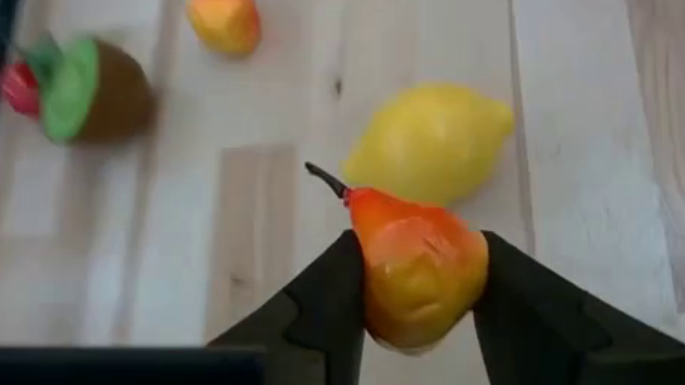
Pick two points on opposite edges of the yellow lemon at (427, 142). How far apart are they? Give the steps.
Real span ≈ 4.7 cm
Edges: (371, 119), (493, 171)
Span in pixels = √((493 - 371)² + (171 - 119)²) = 133 px
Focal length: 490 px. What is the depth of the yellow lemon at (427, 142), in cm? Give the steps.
Depth = focal length × real span / span in pixels = 490 × 4.7 / 133 = 17.3 cm
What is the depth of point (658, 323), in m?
0.161
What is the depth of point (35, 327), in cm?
21.9
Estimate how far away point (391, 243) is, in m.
0.092
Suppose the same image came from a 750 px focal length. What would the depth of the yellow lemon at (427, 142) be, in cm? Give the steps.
Depth = focal length × real span / span in pixels = 750 × 4.7 / 133 = 26.5 cm
